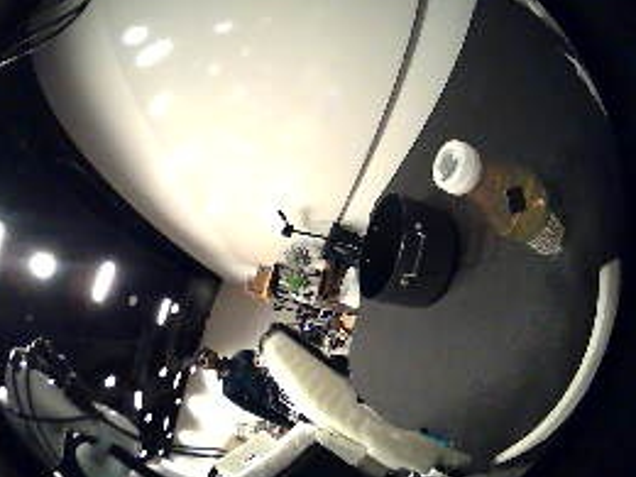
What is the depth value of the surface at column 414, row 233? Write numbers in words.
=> Thirty-four centimetres
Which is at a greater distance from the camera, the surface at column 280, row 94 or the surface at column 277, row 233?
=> The surface at column 277, row 233
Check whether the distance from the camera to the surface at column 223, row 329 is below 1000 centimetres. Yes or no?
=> Yes
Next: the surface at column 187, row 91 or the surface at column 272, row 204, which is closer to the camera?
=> The surface at column 187, row 91
